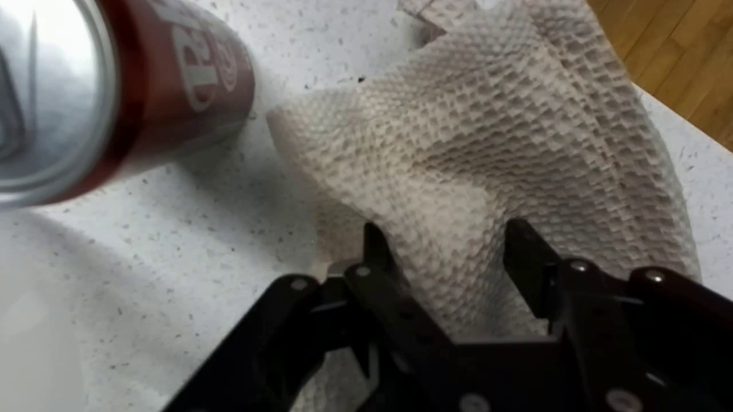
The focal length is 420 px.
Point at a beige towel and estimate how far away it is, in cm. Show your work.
Pixel: (497, 132)
Edge pixels: (317, 220), (643, 107)
Size in pixels = √((643 - 317)² + (220 - 107)²) = 345 px
Actual size ≈ 12.1 cm
Depth = focal length · actual size / size in pixels = 420 · 12.1 / 345 = 14.7 cm
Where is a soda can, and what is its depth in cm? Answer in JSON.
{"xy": [128, 75], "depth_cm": 8.1}
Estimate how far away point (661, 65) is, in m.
1.014
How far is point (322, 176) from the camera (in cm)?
15.0
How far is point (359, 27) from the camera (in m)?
0.172
